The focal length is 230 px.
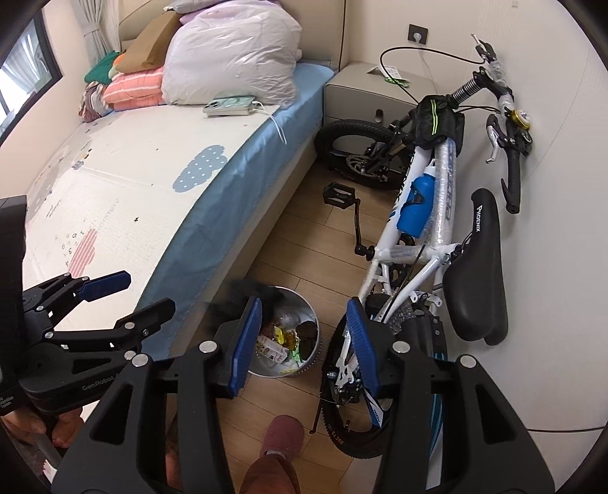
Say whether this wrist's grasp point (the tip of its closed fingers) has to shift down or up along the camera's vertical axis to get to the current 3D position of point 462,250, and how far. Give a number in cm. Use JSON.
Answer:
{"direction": "up", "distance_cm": 2.7}

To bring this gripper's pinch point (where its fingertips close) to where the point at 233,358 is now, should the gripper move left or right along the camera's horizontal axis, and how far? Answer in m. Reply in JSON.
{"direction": "left", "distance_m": 0.026}

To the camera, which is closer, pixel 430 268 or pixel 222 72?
pixel 430 268

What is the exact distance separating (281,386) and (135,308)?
54.8 centimetres

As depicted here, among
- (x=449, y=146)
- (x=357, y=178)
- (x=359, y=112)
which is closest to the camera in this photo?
(x=449, y=146)

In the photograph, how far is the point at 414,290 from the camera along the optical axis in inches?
15.05

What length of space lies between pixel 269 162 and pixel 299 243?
39.8 centimetres

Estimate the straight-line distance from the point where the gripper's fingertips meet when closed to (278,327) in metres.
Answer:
0.636

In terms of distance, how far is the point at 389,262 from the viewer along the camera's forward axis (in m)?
0.551

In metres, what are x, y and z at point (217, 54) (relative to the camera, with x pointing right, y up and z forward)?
(-0.242, 0.540, 0.466)

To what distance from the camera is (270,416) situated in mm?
617

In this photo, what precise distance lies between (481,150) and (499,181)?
18.4 cm

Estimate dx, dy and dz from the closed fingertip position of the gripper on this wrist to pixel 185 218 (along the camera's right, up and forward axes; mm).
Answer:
(-221, 86, 268)

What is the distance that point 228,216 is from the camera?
1.694 feet

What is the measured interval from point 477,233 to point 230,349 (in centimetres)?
34.6

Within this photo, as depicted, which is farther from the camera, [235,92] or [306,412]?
[306,412]

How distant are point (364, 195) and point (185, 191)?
0.795 m

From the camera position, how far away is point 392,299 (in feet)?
1.304

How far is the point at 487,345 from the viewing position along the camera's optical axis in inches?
10.33

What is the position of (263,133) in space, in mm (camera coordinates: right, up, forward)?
(-101, 282, 542)

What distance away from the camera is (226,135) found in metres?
0.523

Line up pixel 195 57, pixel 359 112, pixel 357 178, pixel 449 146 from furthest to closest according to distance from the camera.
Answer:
pixel 357 178, pixel 359 112, pixel 195 57, pixel 449 146

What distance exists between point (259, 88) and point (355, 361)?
72.0 cm

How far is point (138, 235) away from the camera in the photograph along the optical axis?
0.387 metres

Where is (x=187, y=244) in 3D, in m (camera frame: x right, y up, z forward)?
(-0.226, -0.001, 0.417)

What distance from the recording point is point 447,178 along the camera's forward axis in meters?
0.390

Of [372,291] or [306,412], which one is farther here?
[306,412]
